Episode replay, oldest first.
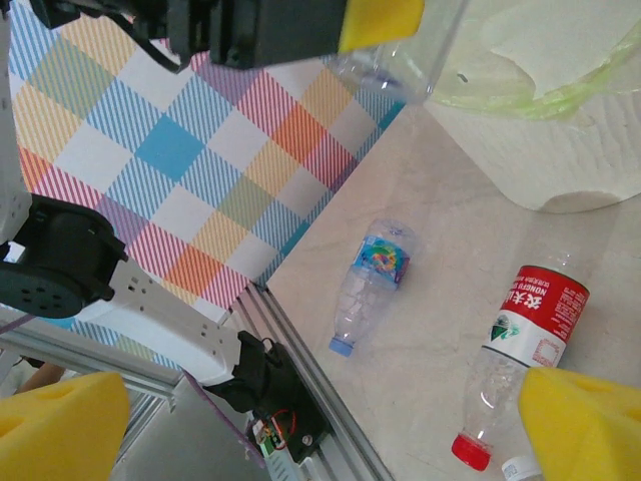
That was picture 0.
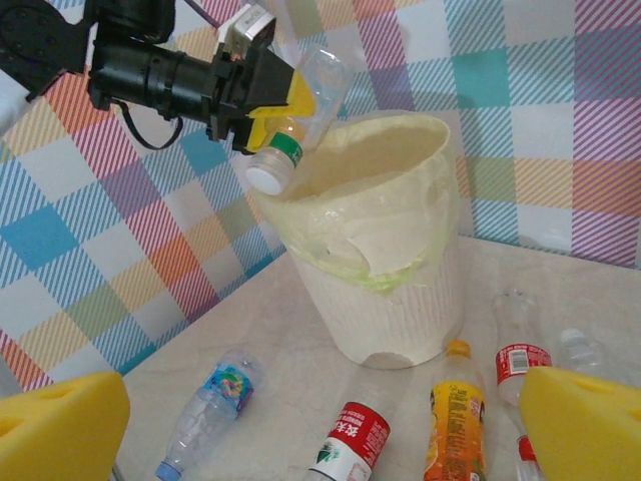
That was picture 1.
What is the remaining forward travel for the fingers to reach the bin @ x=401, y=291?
33.7 centimetres

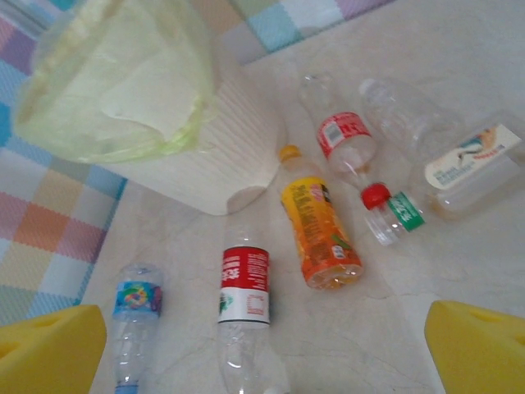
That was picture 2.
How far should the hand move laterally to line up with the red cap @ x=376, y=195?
12.4 centimetres right

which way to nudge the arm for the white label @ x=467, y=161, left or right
right

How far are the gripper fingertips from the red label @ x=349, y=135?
32.6 centimetres

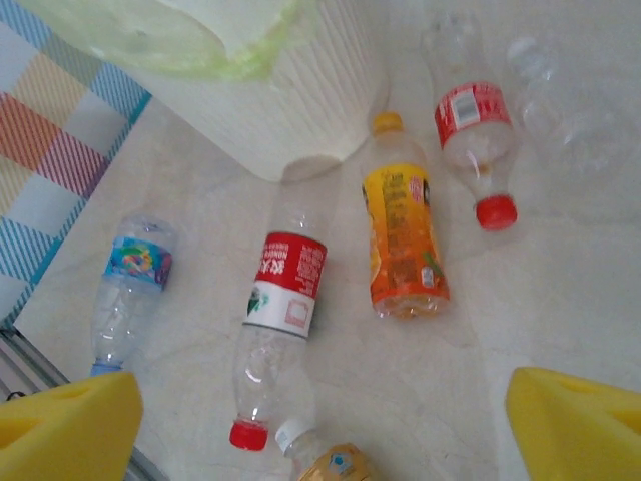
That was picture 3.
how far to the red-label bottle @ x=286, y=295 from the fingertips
26.0 centimetres

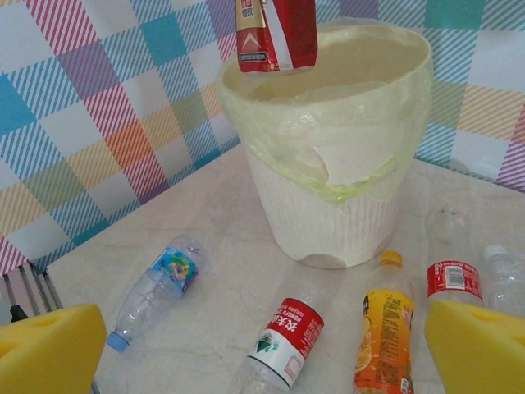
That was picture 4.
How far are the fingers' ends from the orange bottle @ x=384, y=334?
33.4 centimetres

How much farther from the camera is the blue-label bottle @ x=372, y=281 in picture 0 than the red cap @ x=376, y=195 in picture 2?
18.1 centimetres

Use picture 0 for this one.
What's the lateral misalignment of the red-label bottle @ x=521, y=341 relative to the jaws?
18.1 centimetres right

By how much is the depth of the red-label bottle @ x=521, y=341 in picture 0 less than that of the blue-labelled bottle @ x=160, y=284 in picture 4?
14.6 centimetres

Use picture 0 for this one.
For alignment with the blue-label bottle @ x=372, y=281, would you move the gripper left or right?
right

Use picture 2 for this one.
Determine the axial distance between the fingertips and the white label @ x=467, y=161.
20.7 centimetres

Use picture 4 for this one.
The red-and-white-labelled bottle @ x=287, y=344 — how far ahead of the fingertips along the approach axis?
19.9 centimetres

